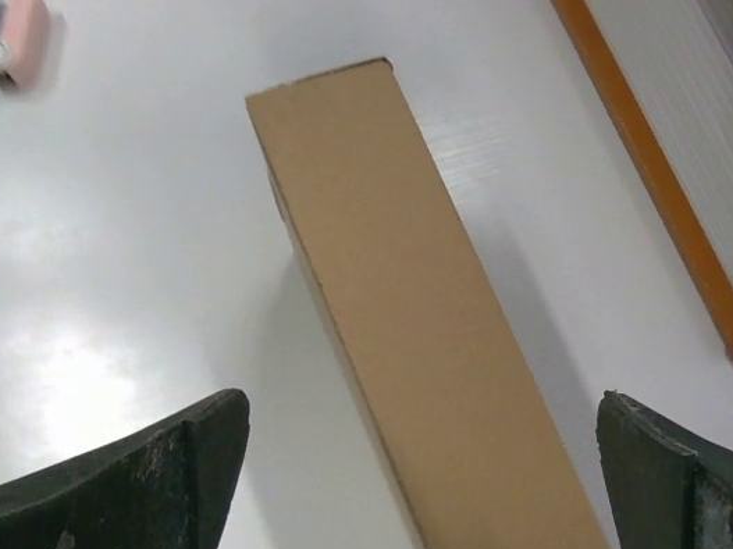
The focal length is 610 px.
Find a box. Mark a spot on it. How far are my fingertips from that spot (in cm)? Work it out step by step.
Where the fingertips would meet: at (421, 406), depth: about 14.9 cm
Box: at (429, 348), depth: about 22.3 cm
Forward = object depth - fingertip depth = 22.3 - 14.9 = 7.4 cm
Right of the fingertips: about 0.0 cm
Down from the fingertips: about -1.2 cm
Straight-line distance = sqrt(forward^2 + right^2 + down^2) = sqrt(7.4^2 + 0.0^2 + (-1.2)^2) = 7.5 cm
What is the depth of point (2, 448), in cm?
36.1
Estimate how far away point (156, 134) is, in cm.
41.8
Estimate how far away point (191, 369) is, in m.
0.386
